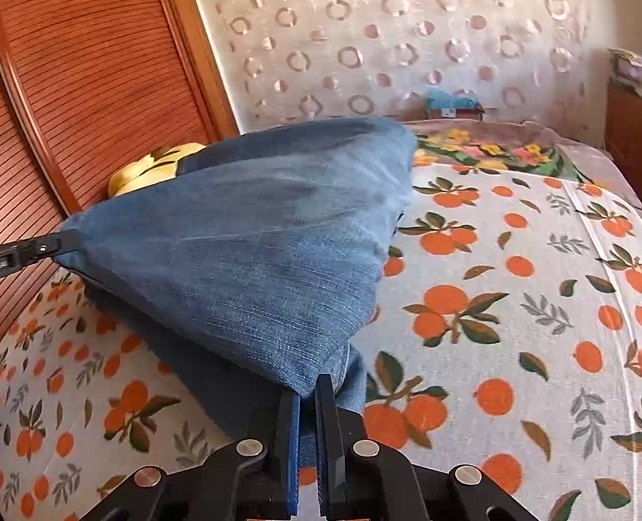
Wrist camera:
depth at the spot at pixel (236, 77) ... 1957 mm
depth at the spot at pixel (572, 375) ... 149 mm
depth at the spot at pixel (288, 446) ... 75 mm
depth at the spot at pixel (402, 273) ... 239 mm
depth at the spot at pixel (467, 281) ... 222 mm
